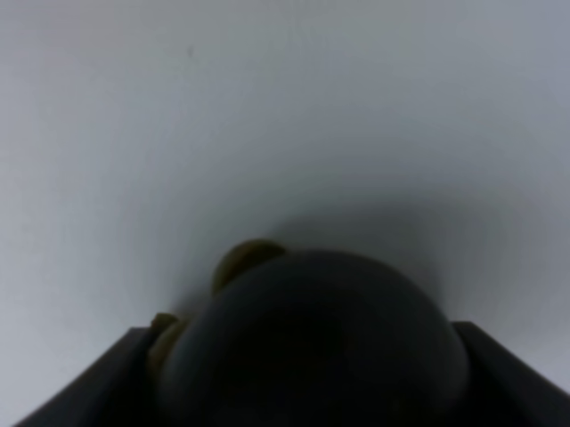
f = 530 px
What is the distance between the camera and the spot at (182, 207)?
The camera is 13.5 centimeters from the spot at (182, 207).
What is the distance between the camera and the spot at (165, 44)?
The camera is 12.4 centimeters from the spot at (165, 44).
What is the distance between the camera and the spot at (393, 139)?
The camera is 12.9 centimeters from the spot at (393, 139).
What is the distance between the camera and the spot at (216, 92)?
The camera is 12.7 centimeters from the spot at (216, 92).
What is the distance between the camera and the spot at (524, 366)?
The camera is 10.6 centimeters from the spot at (524, 366).
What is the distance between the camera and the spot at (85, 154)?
The camera is 13.1 centimeters from the spot at (85, 154).
